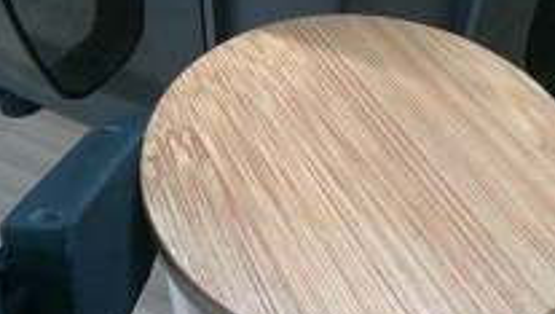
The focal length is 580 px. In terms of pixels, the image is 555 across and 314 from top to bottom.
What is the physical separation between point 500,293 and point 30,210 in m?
0.049

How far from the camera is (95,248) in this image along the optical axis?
0.067 m

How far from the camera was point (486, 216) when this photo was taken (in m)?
0.062

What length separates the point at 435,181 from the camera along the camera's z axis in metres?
0.065

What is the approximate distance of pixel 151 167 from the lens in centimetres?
6.7

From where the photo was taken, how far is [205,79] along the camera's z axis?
77 mm

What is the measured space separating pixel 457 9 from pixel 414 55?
1.45 inches

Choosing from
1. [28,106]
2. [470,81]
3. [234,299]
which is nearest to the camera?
[234,299]

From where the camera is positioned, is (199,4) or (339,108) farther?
(199,4)

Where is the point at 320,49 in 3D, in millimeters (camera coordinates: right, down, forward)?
(6, -15, 81)

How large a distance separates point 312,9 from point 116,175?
0.051 m

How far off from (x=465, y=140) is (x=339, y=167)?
0.64 inches

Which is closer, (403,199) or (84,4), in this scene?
(403,199)

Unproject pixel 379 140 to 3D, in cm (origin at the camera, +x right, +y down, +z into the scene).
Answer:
(1.2, -0.2, 7.0)

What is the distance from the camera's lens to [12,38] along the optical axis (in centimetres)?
11.4

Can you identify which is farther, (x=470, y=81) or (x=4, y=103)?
(x=4, y=103)

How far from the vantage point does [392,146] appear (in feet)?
0.226

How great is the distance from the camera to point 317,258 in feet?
0.193

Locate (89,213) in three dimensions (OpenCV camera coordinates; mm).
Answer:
(-20, 6, 65)

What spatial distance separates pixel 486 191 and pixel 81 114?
14.0 cm

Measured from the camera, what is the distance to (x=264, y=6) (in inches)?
4.34

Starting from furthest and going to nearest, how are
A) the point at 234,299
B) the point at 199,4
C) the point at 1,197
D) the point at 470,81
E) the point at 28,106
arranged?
the point at 28,106
the point at 1,197
the point at 199,4
the point at 470,81
the point at 234,299
